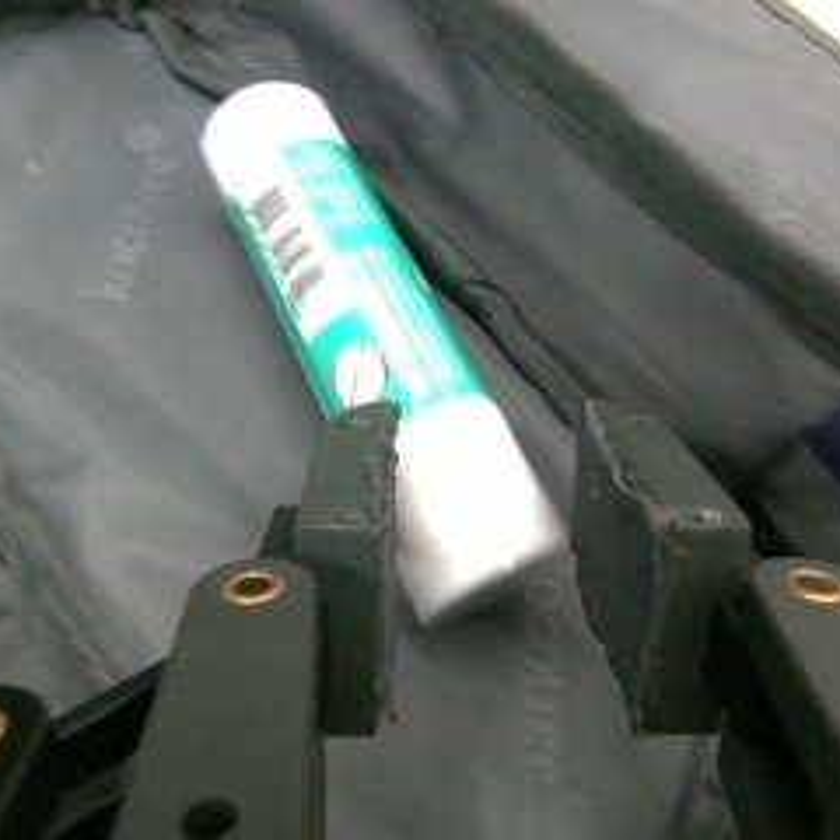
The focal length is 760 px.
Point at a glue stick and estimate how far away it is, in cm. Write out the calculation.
Pixel: (379, 348)
Edge pixels: (308, 375), (440, 309)
Apparent size = sqrt((440 - 308)**2 + (375 - 309)**2) = 148 px
Actual size ~ 2.1 cm
Distance from the camera = focal length * actual size / apparent size = 760 * 2.1 / 148 = 10.8 cm
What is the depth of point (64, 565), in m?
0.122
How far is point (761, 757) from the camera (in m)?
0.065
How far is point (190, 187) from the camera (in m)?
0.153
